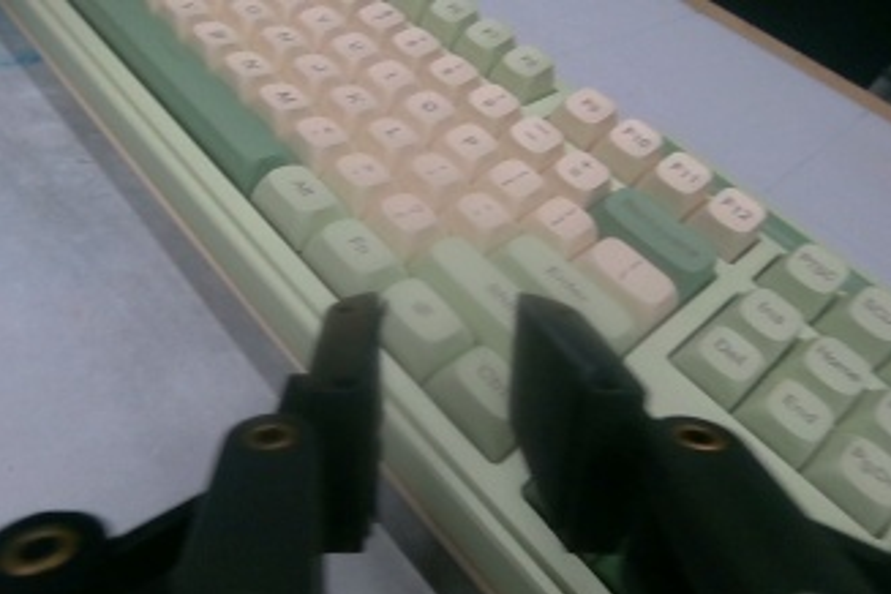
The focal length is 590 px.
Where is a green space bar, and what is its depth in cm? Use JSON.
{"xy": [224, 129], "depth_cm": 16.2}
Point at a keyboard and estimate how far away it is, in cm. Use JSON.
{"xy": [363, 143], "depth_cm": 17.4}
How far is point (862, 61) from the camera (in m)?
1.308
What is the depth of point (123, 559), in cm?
6.5
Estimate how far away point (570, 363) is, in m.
0.081
